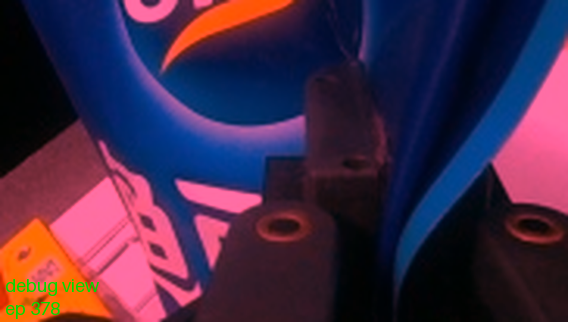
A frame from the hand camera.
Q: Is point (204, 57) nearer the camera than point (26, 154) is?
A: Yes
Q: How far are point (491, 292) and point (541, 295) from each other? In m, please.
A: 0.007 m
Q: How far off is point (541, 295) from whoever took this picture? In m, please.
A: 0.063 m
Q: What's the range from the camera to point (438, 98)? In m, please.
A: 0.071 m
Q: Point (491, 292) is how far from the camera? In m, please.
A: 0.070 m
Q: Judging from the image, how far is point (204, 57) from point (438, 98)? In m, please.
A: 0.075 m
